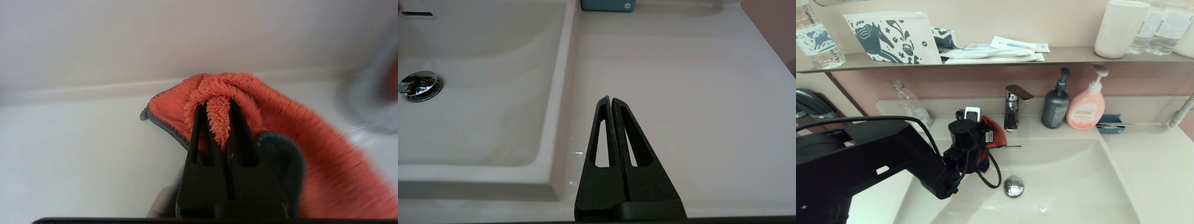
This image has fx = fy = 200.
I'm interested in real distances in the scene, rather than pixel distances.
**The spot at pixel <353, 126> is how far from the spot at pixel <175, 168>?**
About 0.154 m

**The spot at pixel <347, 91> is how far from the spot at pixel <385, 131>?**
About 0.046 m

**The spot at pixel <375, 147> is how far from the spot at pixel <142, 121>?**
About 0.199 m

